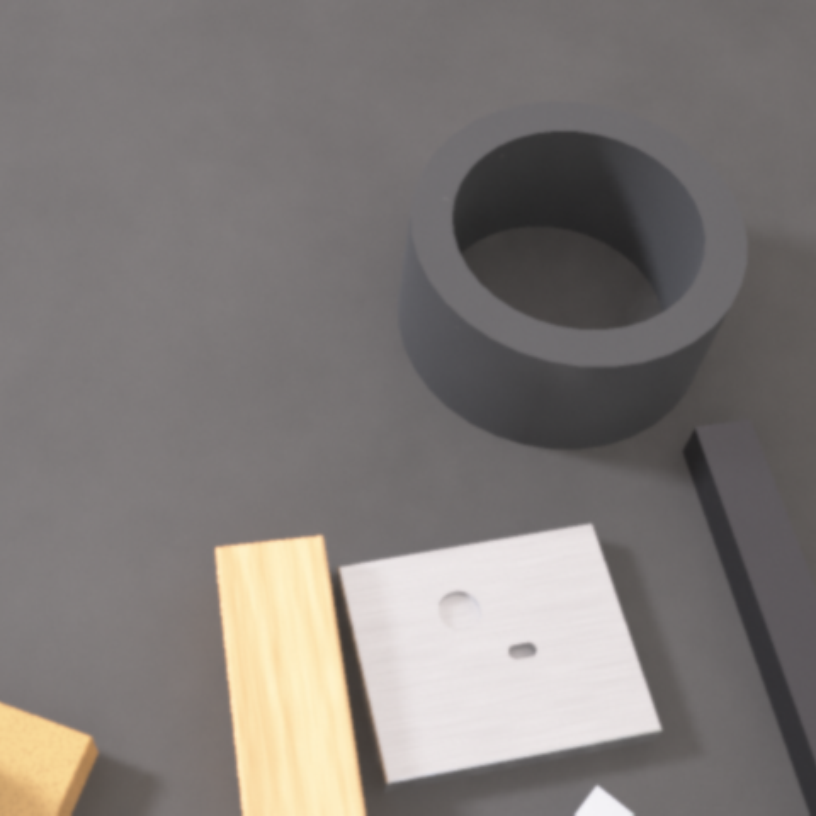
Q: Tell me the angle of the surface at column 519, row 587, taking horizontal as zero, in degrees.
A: 0°.
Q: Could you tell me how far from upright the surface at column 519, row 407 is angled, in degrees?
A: 0°.
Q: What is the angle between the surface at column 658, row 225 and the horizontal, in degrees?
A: 90°.
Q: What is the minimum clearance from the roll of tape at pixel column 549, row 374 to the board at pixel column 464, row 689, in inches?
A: 1 in.
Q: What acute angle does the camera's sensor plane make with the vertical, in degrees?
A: 59°.
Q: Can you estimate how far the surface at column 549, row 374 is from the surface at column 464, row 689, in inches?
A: 4 in.
